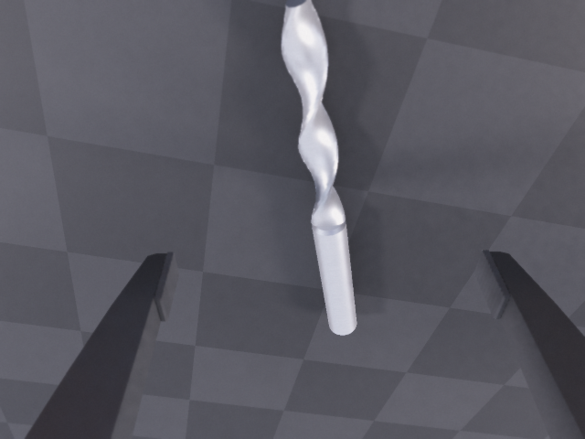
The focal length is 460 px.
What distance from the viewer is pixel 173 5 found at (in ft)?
0.365

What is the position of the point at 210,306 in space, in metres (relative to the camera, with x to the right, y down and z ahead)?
(-0.033, 0.035, 0.186)

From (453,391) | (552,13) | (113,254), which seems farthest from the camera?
(453,391)

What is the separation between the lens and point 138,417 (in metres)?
0.250

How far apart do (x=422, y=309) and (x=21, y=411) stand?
0.217m

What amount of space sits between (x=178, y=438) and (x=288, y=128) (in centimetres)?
21.1

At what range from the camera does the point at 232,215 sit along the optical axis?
0.507ft

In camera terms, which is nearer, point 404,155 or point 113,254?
point 404,155

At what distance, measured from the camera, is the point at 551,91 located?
0.124 m

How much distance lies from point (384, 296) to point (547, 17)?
108 millimetres

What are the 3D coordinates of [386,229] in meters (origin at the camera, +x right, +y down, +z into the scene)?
(0.032, 0.003, 0.157)

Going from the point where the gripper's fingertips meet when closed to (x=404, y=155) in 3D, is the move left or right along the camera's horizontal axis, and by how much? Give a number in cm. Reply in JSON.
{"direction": "right", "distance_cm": 2.4}

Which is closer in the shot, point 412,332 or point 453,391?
point 412,332

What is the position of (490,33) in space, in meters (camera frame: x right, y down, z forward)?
(0.049, -0.046, 0.114)

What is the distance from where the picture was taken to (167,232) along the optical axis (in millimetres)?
160

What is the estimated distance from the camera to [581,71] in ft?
0.394

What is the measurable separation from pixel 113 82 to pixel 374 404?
19.4 cm

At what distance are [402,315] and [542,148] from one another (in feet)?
0.278

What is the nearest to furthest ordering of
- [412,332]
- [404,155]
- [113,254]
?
[404,155], [113,254], [412,332]

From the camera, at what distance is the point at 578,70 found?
12.0 cm

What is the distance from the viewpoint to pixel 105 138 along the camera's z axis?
0.136m

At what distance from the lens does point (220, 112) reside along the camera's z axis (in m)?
0.130

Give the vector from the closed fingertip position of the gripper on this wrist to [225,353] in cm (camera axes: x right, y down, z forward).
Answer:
(-4.0, 4.9, 8.5)

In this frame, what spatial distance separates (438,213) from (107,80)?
0.353 feet

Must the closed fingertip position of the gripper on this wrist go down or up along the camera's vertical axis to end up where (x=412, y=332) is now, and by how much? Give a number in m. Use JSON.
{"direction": "down", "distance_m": 0.036}

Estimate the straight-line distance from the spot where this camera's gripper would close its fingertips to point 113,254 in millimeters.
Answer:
86

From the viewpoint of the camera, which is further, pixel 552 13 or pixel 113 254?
pixel 113 254
